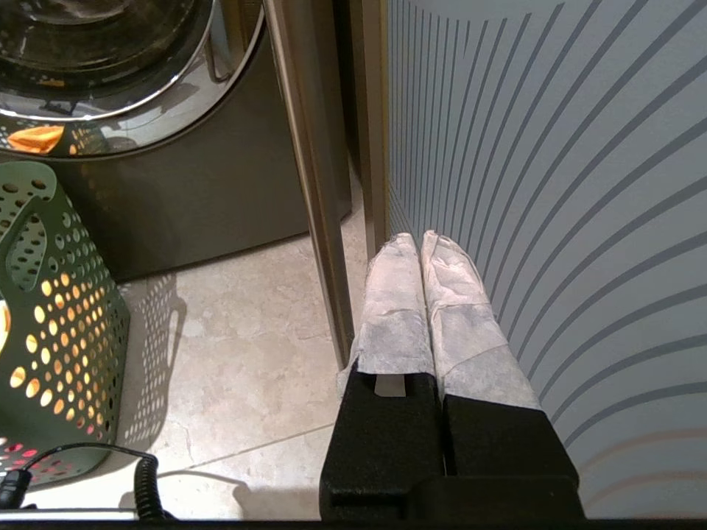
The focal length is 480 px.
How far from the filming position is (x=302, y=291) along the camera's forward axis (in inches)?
34.89

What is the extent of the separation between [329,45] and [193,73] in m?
0.20

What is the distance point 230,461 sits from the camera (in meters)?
0.71

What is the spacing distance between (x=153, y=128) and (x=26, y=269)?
0.35 metres

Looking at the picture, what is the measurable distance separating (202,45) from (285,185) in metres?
0.27

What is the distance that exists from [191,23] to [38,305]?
0.40 meters

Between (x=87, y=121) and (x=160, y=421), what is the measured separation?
453 mm

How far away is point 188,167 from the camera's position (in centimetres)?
75.6

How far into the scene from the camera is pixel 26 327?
21.71 inches

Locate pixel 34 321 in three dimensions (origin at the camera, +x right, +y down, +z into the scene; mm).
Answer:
(-369, 65, 568)

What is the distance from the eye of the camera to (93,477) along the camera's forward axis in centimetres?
70.9

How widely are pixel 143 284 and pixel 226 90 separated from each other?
1.404 feet

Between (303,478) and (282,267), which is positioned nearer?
(303,478)

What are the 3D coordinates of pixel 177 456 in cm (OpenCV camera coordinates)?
(-26.2, 28.6, 71.9)

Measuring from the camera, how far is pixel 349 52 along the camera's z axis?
0.74 meters

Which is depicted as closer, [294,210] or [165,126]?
[165,126]

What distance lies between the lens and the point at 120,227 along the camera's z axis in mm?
810

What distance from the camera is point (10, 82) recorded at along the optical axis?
619mm

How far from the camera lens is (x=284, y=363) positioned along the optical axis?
80.1 cm

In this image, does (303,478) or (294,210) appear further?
(294,210)

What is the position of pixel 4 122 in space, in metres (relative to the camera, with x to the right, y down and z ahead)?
(-0.452, -0.185, 0.639)
